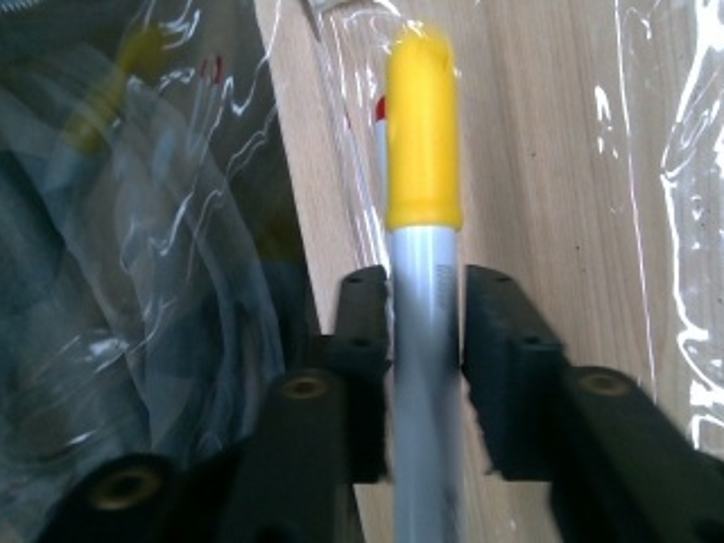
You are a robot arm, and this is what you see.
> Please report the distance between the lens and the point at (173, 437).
0.234 m
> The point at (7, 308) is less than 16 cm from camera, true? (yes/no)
no
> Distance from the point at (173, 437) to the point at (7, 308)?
0.089 m
